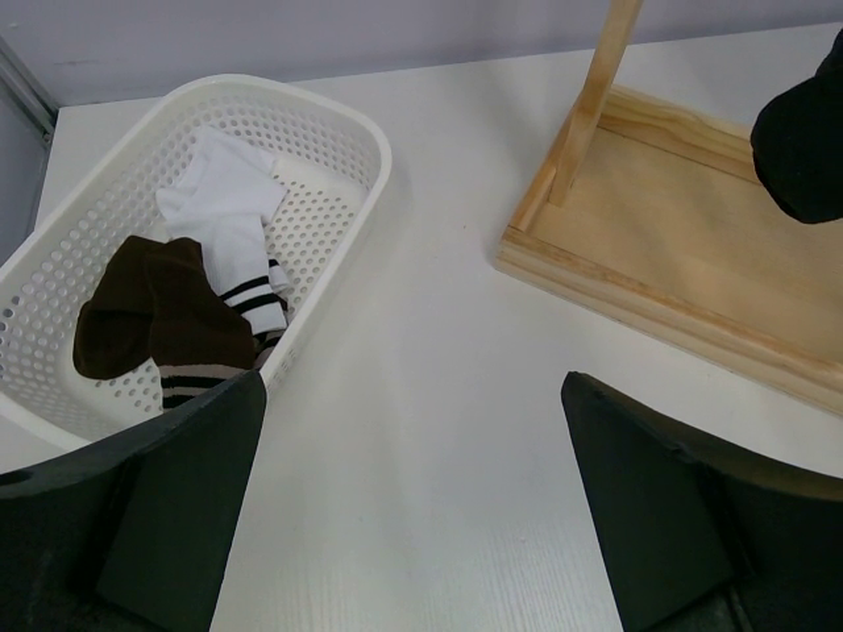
The lateral correction needed for the brown sock @ (200, 339) is to the left.
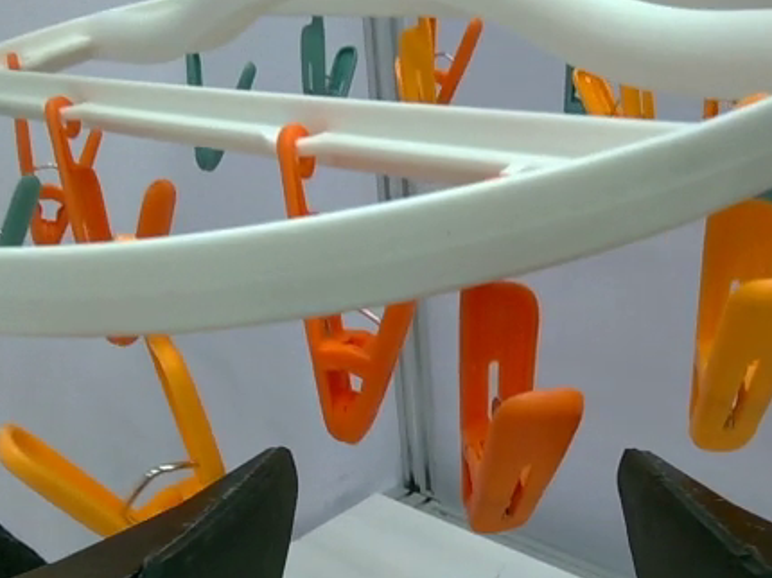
The lateral correction needed for the smooth orange plastic clip @ (754, 315) is to the right.
